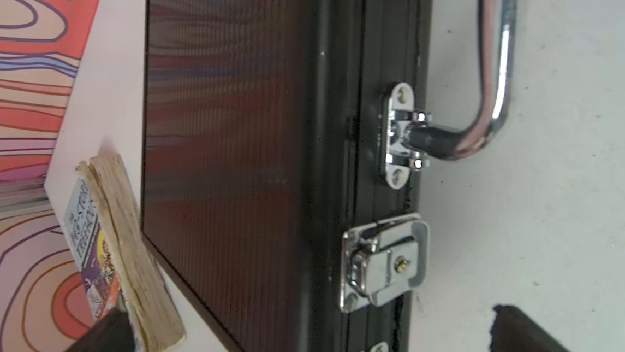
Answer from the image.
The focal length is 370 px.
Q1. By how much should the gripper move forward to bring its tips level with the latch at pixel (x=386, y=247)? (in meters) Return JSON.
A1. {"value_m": 0.03}

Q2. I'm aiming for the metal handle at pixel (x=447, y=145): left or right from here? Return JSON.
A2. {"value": "right"}

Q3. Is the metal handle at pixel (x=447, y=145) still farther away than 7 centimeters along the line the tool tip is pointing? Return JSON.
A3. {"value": false}

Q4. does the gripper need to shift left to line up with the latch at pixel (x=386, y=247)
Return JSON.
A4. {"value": false}

